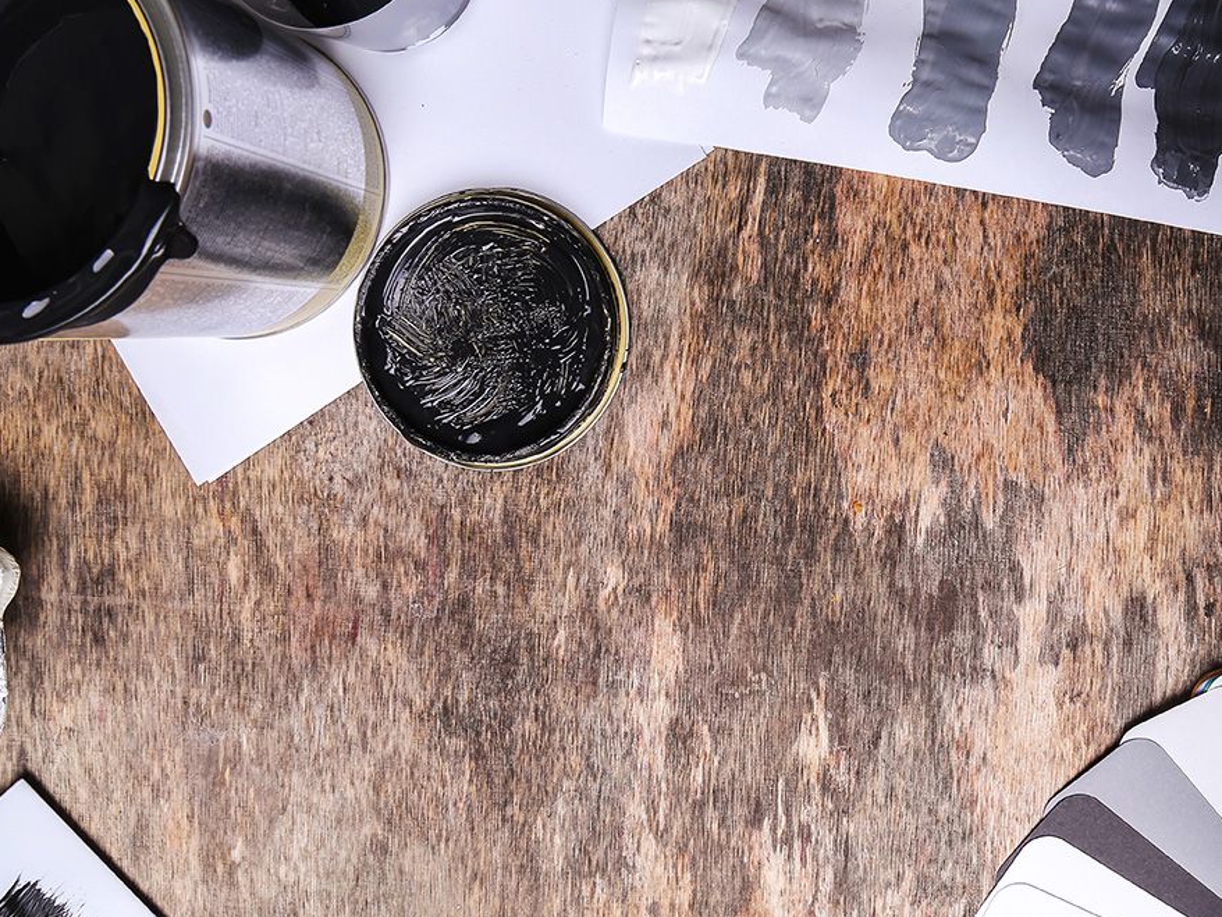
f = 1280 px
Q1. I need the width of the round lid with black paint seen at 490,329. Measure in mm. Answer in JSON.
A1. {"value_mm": 98}

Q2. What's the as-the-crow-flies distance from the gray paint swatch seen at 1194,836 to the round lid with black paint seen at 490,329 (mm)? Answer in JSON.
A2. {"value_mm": 316}

